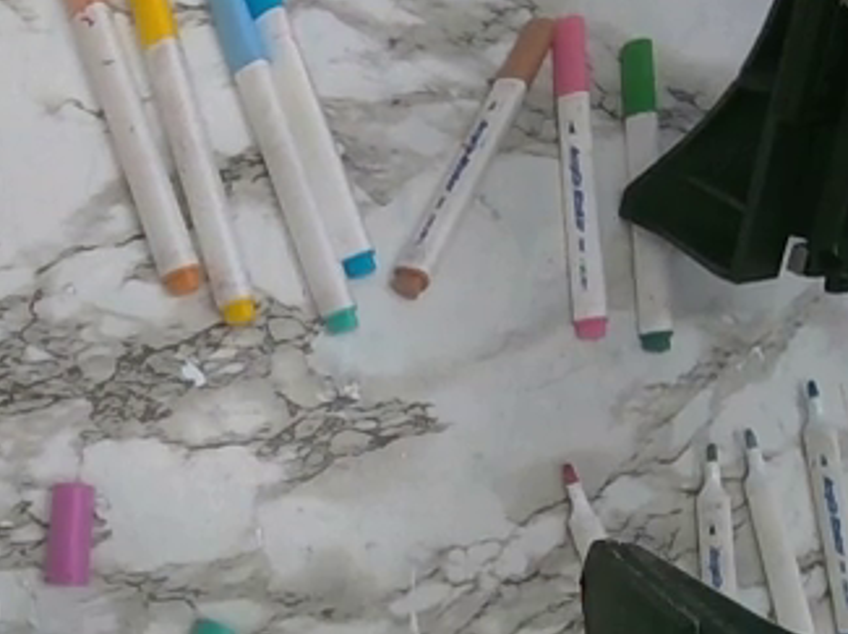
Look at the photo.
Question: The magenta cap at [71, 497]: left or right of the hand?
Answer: left

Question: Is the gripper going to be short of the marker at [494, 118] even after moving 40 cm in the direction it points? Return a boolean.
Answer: false

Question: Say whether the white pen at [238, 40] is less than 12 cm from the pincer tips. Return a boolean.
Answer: false

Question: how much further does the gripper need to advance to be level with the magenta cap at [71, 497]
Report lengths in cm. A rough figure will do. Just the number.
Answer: 10

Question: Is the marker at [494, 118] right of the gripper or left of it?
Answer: right

